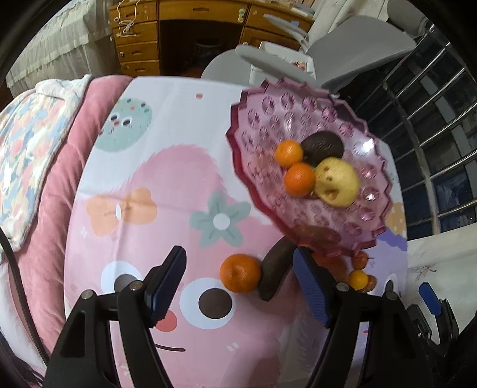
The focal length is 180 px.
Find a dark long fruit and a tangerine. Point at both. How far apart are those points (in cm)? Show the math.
Dark long fruit: pixel (275, 266), depth ≈ 20.2 cm
Tangerine: pixel (241, 272), depth ≈ 18.4 cm
Difference in the image plane ≈ 4.1 cm
Depth difference = 20.2 - 18.4 = 1.8 cm
Distance = sqrt(difference in the image plane^2 + depth difference^2) = sqrt(4.1^2 + 1.8^2) = 4.5 cm
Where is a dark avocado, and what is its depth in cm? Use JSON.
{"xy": [323, 144], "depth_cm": 23.5}
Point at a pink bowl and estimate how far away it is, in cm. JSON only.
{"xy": [270, 113], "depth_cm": 25.4}
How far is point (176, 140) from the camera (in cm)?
25.1
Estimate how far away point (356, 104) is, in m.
0.668
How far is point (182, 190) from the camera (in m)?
0.232
